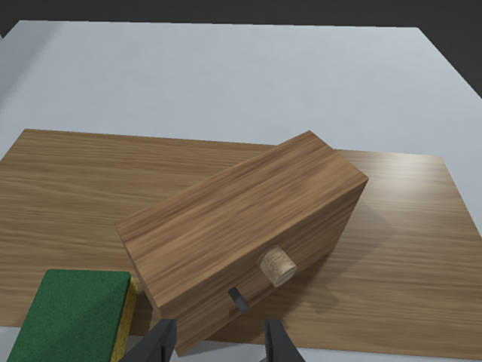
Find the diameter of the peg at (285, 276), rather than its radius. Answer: Approx. 2.1 cm.
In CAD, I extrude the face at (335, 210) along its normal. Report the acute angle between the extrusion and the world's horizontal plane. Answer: Approx. 0 degrees.
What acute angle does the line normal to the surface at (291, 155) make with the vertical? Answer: Approx. 0 degrees.
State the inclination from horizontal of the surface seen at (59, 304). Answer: Approx. 0 degrees.
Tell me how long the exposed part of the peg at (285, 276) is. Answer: Approx. 2.1 cm.
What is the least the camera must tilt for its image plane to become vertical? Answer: Approx. 49 degrees.
